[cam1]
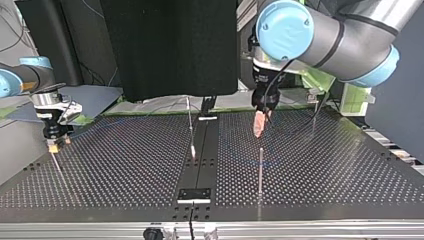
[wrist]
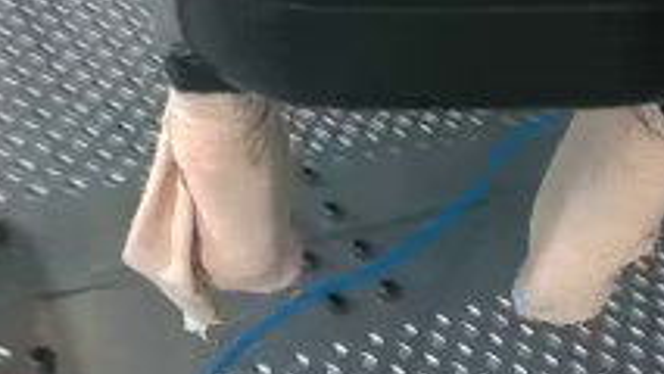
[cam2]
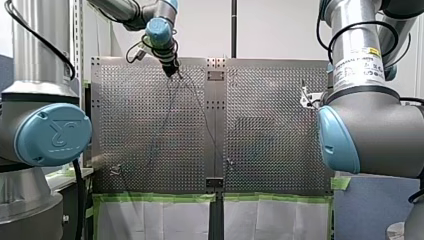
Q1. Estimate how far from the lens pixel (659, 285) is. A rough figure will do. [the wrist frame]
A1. Pixel (659, 285) appears at a camera distance of 53 cm.

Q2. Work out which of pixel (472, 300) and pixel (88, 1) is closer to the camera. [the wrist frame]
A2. The nearer to the camera, of pixel (472, 300) and pixel (88, 1), is pixel (472, 300).

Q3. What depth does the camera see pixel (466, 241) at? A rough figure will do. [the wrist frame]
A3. In camera coordinates, pixel (466, 241) has a depth of 52 cm.

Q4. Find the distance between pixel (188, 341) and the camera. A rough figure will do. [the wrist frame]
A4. Pixel (188, 341) has a depth from the camera of 43 cm.

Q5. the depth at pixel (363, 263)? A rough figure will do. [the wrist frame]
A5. From where the picture was taken, pixel (363, 263) is about 49 cm away.

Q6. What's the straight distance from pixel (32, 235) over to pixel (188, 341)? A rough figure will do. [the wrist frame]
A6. The segment joining pixel (32, 235) and pixel (188, 341) has a length of 10 cm.

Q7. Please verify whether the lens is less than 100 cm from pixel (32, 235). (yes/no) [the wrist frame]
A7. Yes.

